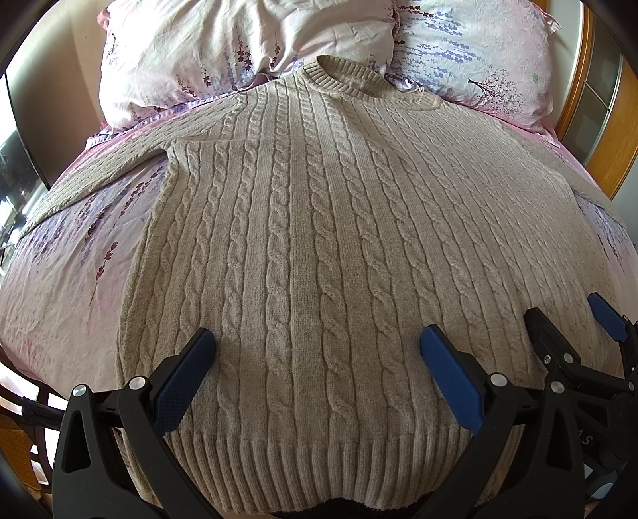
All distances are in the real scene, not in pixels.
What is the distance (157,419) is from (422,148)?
0.882ft

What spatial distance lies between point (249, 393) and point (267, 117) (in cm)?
25.7

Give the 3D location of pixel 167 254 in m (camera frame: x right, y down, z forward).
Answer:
(-0.094, -0.004, 0.131)

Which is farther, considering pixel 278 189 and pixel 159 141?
pixel 159 141

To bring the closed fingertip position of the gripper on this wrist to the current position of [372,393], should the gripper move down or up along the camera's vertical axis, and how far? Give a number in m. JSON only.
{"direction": "down", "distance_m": 0.022}

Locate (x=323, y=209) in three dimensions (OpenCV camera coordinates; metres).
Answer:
(0.003, -0.031, 0.148)

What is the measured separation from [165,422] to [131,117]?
47.6cm

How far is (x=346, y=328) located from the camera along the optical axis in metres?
0.108

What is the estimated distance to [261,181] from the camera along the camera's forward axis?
166 mm

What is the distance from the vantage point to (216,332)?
0.349ft

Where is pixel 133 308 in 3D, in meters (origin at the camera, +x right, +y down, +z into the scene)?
(-0.103, 0.027, 0.106)

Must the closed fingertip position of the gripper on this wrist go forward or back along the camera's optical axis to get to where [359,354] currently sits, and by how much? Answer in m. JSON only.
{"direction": "back", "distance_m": 0.029}

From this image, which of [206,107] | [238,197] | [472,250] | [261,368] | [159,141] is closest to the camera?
[261,368]

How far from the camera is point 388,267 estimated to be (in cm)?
12.8

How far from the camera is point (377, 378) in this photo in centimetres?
9.5

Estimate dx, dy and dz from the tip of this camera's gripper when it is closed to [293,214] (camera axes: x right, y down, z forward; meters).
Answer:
(-0.014, -0.062, 0.014)

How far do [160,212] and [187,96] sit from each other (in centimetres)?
28.8

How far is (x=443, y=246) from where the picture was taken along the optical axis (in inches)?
5.45

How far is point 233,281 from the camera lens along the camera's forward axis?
0.400 feet

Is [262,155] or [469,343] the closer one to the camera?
[469,343]

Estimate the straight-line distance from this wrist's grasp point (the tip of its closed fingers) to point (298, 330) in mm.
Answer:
25

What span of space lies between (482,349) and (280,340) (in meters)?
0.104

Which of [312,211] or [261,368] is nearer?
[261,368]

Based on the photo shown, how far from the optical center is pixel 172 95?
0.273m

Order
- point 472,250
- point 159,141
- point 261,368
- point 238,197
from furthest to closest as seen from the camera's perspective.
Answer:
1. point 159,141
2. point 238,197
3. point 472,250
4. point 261,368

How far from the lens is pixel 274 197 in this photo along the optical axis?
0.152 metres

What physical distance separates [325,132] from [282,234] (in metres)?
0.136
